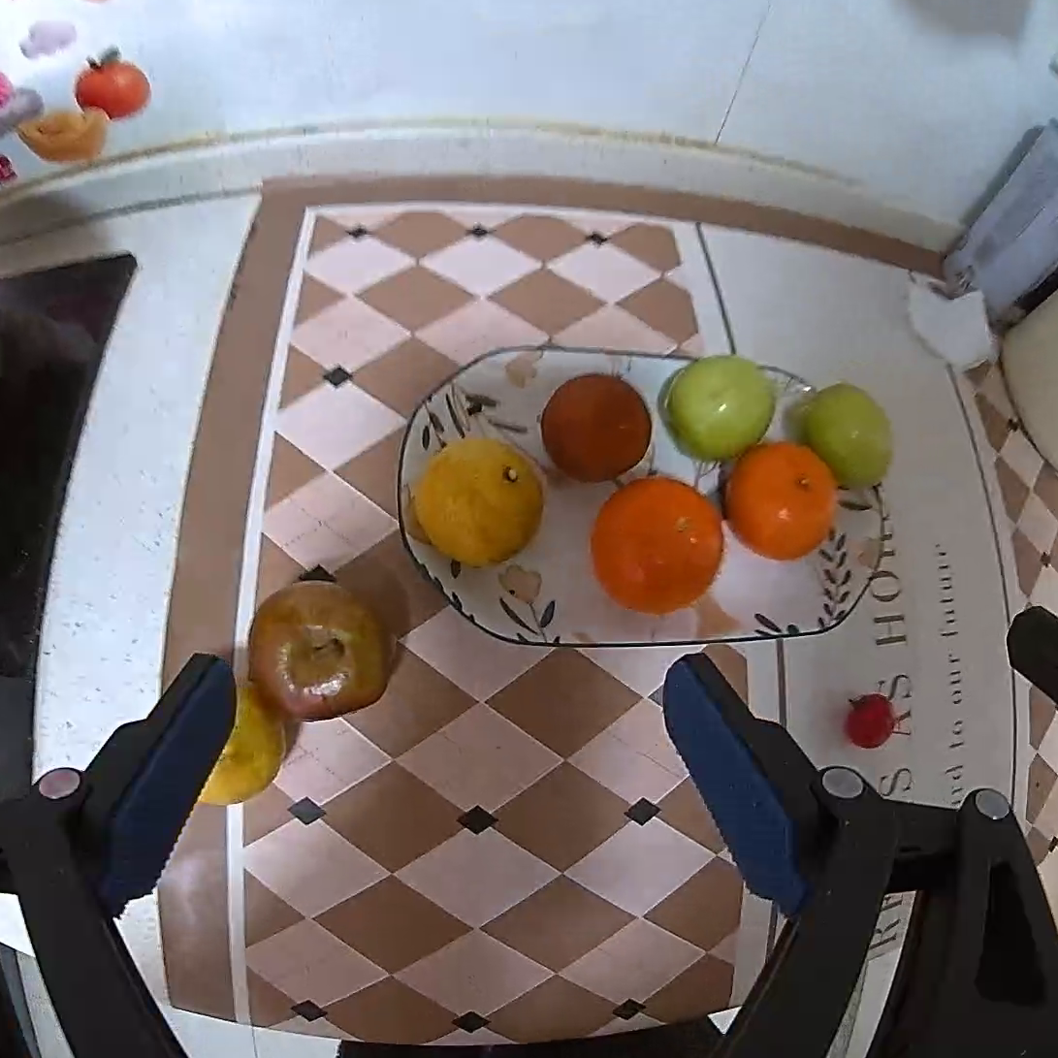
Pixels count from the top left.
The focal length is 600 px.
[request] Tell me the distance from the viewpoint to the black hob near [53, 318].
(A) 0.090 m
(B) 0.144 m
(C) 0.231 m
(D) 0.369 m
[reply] D
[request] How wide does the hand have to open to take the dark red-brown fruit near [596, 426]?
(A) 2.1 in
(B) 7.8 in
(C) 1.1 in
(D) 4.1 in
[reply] A
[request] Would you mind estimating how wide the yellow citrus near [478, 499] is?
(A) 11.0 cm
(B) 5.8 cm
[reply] B
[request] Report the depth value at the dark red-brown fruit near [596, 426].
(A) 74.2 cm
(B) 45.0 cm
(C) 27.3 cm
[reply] C
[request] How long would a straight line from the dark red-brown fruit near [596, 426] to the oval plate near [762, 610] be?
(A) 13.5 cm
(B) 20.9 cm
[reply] A
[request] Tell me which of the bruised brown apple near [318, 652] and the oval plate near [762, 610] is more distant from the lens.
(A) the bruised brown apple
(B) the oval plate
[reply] B
